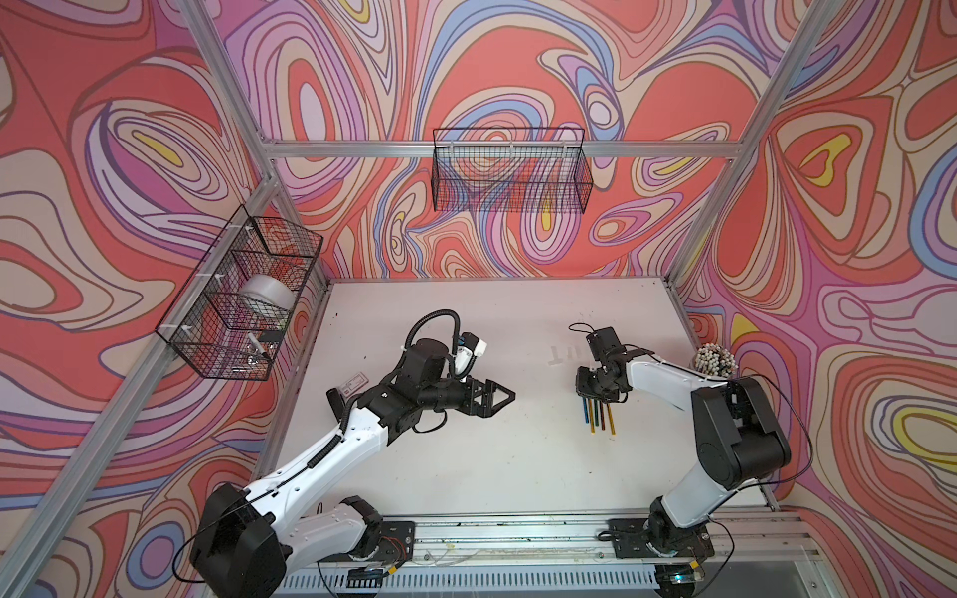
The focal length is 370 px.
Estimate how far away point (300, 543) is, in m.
0.49
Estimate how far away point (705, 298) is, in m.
1.10
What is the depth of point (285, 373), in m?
1.05
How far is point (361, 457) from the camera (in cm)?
51.3
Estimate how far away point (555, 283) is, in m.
1.24
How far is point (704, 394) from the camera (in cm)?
49.8
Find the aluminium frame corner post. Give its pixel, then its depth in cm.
(322, 276), 122.3 cm
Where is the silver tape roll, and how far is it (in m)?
(272, 298), 0.739 m
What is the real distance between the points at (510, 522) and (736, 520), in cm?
49.0
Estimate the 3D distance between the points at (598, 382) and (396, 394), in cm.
45.8
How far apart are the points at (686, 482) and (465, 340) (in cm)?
43.6
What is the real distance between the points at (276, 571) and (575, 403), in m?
0.71
